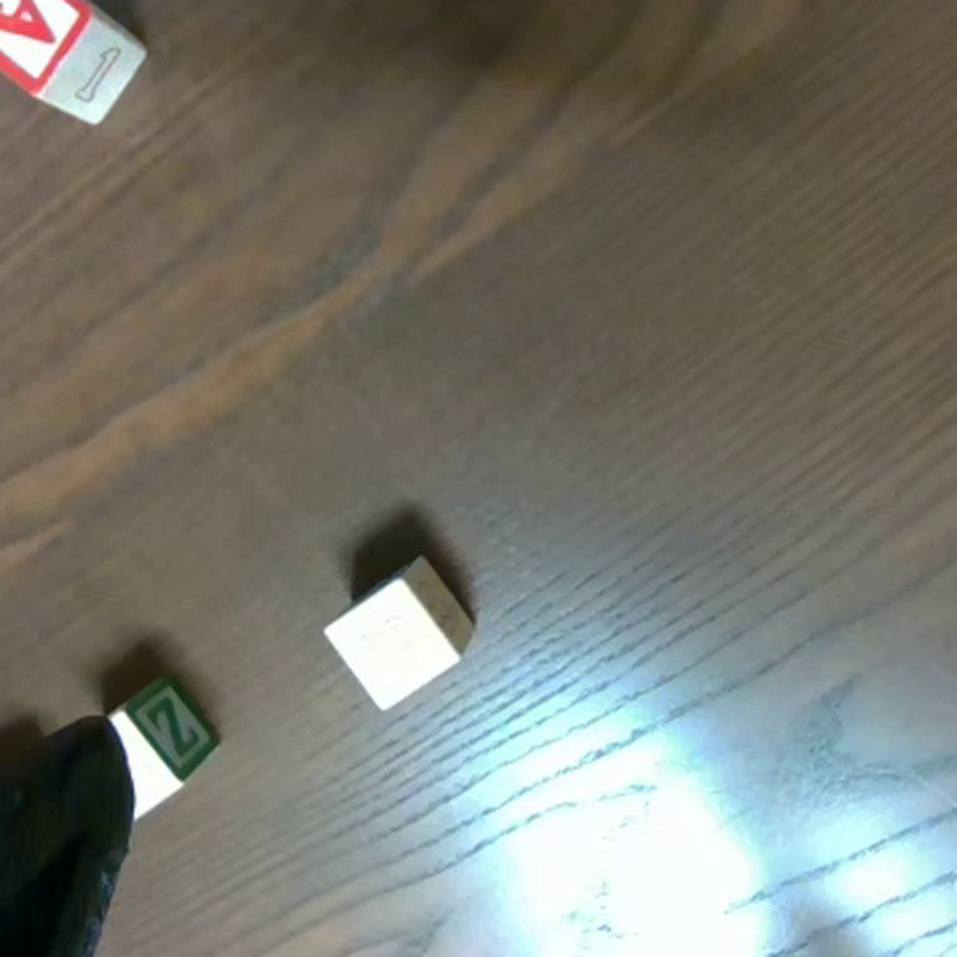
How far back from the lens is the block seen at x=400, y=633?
254 millimeters

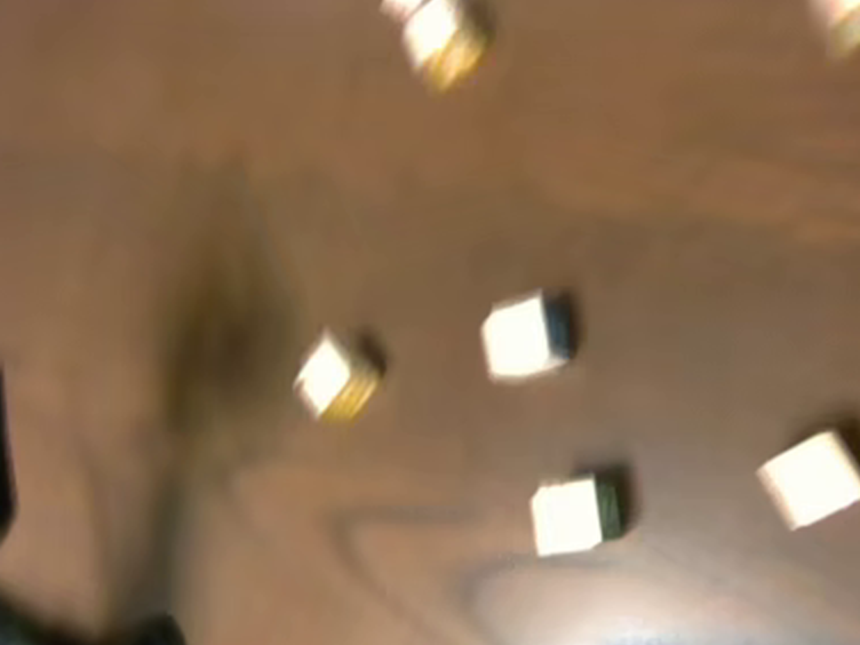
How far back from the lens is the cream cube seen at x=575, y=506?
356 millimeters

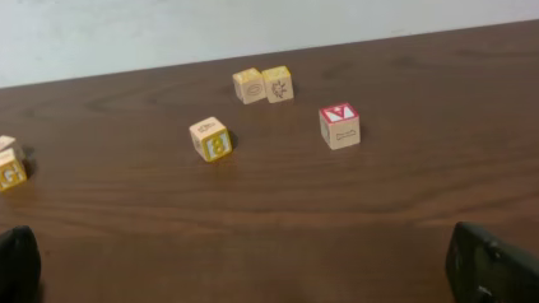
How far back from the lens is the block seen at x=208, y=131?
410 millimeters

